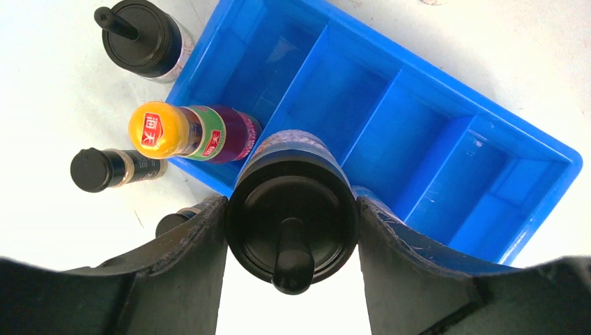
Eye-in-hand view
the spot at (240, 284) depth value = 0.382m
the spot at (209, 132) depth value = 0.209m
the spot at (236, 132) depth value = 0.252m
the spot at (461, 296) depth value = 0.052m
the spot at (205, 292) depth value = 0.100m
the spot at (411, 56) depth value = 0.257m
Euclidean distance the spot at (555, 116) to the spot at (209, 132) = 0.371m
